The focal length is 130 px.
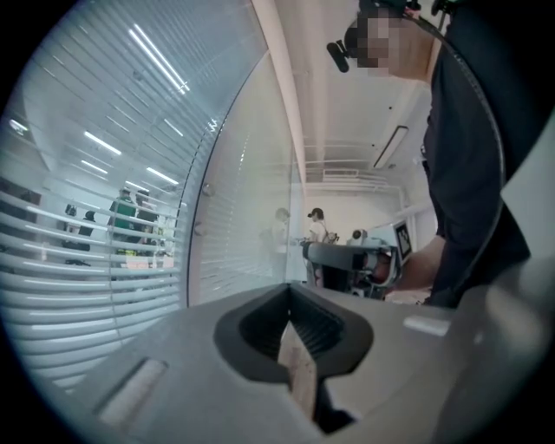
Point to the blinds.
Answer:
[95,234]

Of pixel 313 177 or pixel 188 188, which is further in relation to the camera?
pixel 313 177

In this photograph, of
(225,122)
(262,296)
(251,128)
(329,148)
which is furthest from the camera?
(329,148)

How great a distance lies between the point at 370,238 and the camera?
191 millimetres

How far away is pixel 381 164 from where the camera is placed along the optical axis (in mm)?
2249

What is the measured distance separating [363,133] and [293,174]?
7.098ft

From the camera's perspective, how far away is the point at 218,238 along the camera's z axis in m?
0.34

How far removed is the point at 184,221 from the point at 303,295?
0.28 meters

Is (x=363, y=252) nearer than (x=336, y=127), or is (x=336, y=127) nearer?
(x=363, y=252)

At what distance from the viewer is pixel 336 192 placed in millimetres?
3432

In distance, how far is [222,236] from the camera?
1.188ft

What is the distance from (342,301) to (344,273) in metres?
0.13

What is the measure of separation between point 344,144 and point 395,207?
2278mm

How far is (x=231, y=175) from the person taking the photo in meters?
0.40

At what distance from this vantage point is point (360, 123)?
2.05m

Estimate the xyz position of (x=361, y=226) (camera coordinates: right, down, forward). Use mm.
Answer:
(2127, 177, 3104)

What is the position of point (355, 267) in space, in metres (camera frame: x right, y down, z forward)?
(0.096, 0.061, 0.149)

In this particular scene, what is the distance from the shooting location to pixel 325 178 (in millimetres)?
3301
